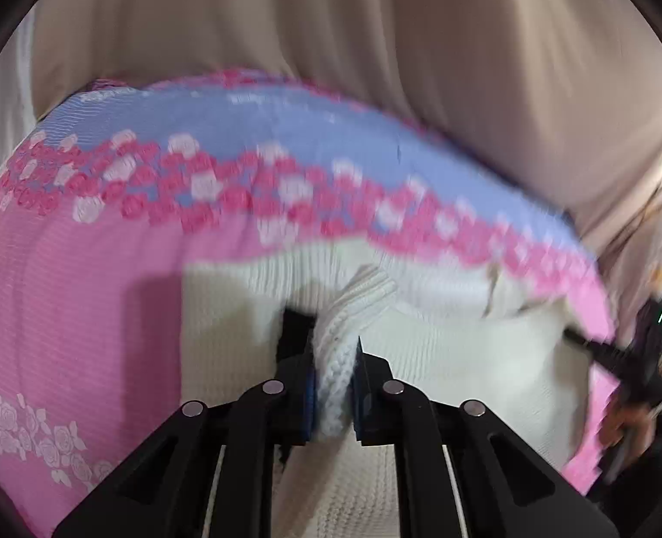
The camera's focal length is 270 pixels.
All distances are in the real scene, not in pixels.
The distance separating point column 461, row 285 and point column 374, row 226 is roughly 4 inches.
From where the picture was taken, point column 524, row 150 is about 15 inches away.
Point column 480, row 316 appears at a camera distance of 10 inches.
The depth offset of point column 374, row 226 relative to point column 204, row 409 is 8 inches.
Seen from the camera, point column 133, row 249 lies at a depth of 7 inches.
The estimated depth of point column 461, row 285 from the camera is 10 inches.
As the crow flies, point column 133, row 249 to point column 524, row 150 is 25 inches.
